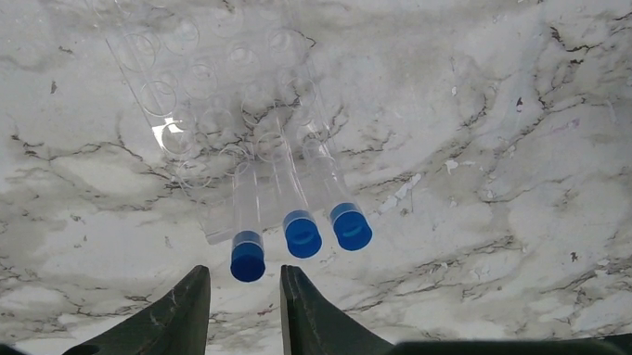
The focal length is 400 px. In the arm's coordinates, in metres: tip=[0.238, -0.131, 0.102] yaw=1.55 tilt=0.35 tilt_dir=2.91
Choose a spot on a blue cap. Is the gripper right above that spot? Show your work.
Blue cap: pixel (349, 222)
Spot straight below the gripper: (247, 273)
Offset right in the image: about 0.038 m
Offset up in the image: about 0.018 m
Image right, in the arm's axes = (cos(yaw), sin(yaw)) = (cos(1.55), sin(1.55)) = (0.021, 1.000)
Image up, in the arm's axes = (-sin(yaw), cos(yaw)) = (-1.000, 0.021)
Move = offset right * image right + offset up * image up = 0.038 * (0.021, 1.000) + 0.018 * (-1.000, 0.021) = (-0.017, 0.038) m
Target = tip + move = (0.238, -0.131) + (-0.017, 0.038) = (0.221, -0.093) m
Distance to move = sqrt((-0.017)^2 + 0.038^2) = 0.042 m
Lined up (within 0.02 m)? 0.042 >= 0.02, so no
